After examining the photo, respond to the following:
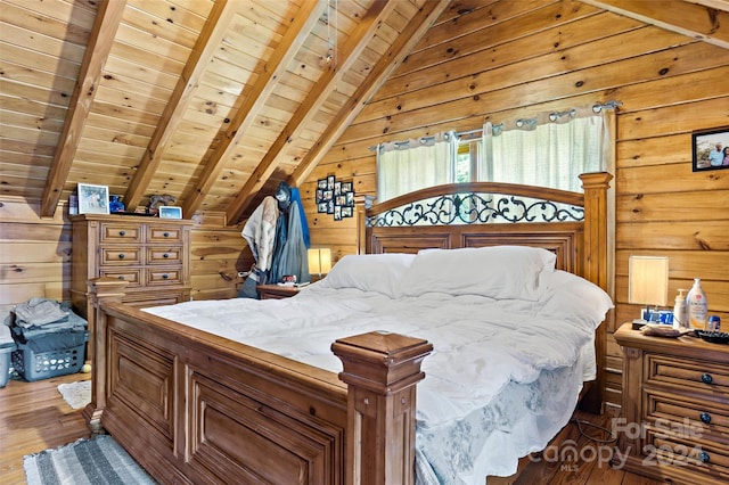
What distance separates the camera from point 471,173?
3.32m

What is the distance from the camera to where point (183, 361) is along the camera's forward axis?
1597 mm

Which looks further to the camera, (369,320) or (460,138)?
(460,138)

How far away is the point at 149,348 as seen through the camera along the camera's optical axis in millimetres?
1851

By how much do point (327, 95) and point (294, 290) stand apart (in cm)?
176

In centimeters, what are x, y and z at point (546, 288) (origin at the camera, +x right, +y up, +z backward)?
(104, -26, -234)

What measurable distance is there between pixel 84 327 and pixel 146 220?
1015mm

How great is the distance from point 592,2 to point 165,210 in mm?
3929

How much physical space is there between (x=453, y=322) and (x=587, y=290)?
34.6 inches

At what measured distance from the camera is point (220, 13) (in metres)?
2.62

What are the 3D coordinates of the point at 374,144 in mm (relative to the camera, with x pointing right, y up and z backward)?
(94, 961, -3994)

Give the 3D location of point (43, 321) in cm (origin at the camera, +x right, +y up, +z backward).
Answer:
(-247, -61, -316)

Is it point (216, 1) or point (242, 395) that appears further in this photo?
point (216, 1)

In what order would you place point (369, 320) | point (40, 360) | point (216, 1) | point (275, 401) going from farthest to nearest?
1. point (40, 360)
2. point (216, 1)
3. point (369, 320)
4. point (275, 401)

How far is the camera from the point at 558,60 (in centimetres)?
289

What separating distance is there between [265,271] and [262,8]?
95.2 inches

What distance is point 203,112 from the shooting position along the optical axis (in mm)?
3395

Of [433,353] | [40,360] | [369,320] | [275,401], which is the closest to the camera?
[275,401]

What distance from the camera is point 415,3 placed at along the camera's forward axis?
3467mm

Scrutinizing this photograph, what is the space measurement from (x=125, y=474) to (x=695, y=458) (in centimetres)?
251

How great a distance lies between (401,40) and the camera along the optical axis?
366 cm

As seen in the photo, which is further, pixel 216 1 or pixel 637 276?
pixel 216 1

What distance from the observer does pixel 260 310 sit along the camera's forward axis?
229 centimetres
